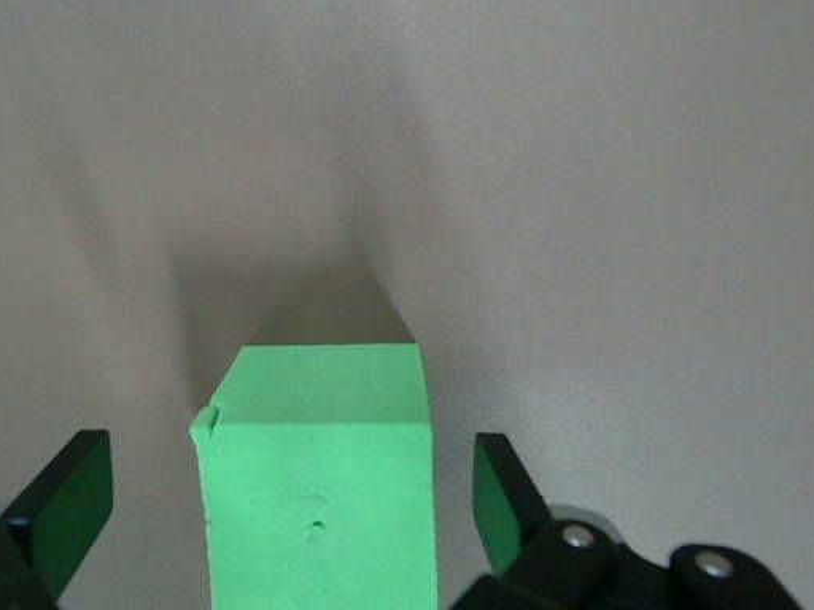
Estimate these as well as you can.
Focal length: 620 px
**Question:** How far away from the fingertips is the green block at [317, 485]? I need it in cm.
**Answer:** 0.9

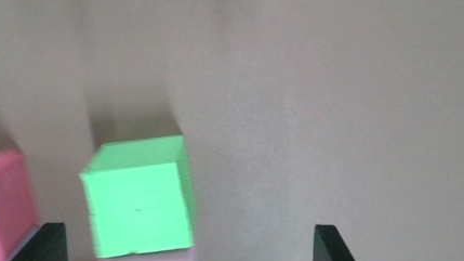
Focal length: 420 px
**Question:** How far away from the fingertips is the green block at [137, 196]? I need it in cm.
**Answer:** 9.9

